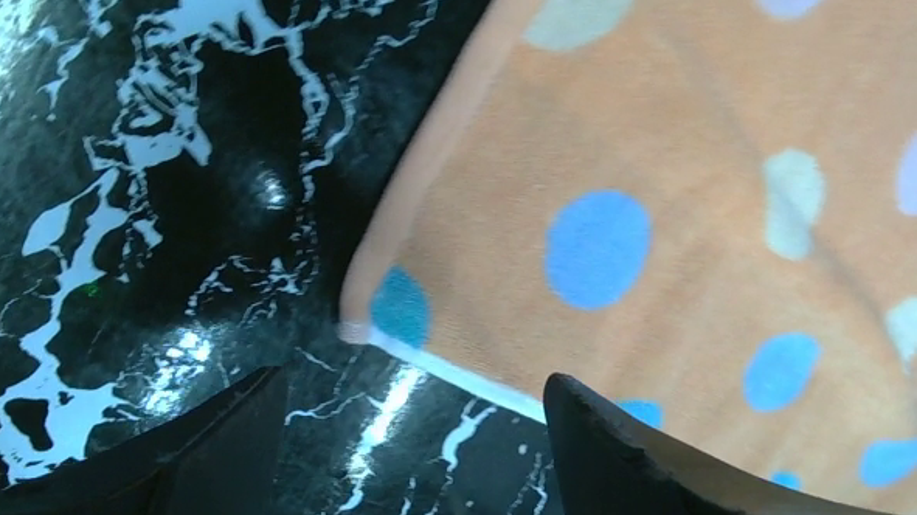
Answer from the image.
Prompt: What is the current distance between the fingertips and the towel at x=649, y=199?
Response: 11.9 cm.

